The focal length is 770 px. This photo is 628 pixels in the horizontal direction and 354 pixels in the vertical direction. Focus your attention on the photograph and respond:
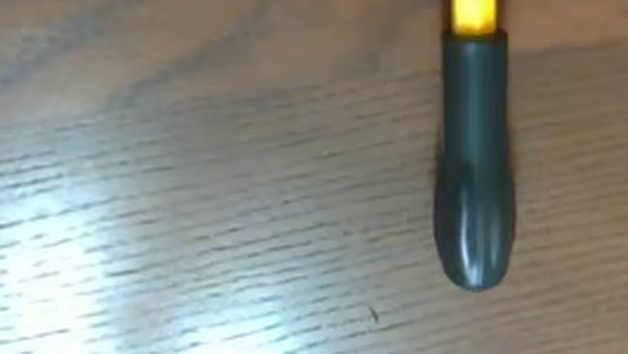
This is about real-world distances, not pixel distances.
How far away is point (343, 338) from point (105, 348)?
0.249ft

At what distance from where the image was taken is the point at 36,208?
0.759 ft

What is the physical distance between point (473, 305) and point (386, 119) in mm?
69

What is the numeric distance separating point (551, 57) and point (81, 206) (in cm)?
14.5

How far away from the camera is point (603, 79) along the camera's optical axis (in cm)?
21.9

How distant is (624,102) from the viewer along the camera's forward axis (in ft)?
0.730

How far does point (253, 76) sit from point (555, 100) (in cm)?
8.8

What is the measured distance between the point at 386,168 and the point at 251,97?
45mm

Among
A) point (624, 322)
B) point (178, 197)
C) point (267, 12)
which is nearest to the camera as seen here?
point (267, 12)

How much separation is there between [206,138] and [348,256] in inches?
2.25

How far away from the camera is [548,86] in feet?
0.721

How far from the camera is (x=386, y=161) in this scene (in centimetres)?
22.8

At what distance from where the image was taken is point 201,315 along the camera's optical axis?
0.247 m

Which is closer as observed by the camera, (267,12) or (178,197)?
(267,12)

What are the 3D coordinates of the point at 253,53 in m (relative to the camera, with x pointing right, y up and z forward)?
(-0.017, 0.035, 0.214)

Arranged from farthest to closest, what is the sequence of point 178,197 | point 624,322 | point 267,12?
point 624,322
point 178,197
point 267,12

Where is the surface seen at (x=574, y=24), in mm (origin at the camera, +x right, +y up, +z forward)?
(74, 43, 213)

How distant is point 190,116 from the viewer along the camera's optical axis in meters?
0.221

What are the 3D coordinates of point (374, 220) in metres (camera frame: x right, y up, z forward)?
(0.018, -0.013, 0.235)

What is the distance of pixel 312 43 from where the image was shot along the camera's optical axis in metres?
0.213

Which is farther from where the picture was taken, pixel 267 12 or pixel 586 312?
pixel 586 312

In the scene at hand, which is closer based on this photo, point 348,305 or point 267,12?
point 267,12

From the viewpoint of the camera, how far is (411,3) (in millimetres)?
210
